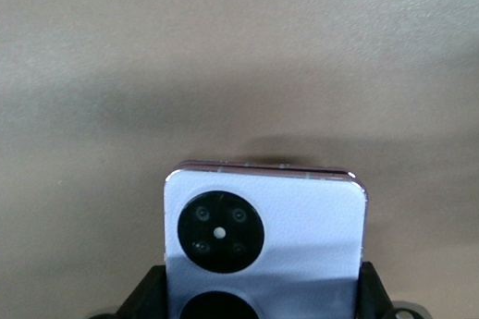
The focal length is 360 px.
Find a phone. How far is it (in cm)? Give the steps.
Position in the image: (264, 239)
Opposite edges: (165, 262), (360, 262)
Size in pixels = 360 - 165 = 195 px
Real size ≈ 7.0 cm
Depth = focal length * real size / size in pixels = 360 * 7.0 / 195 = 12.9 cm
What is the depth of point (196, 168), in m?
0.124
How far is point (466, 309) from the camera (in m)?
0.201
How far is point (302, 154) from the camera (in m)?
0.180
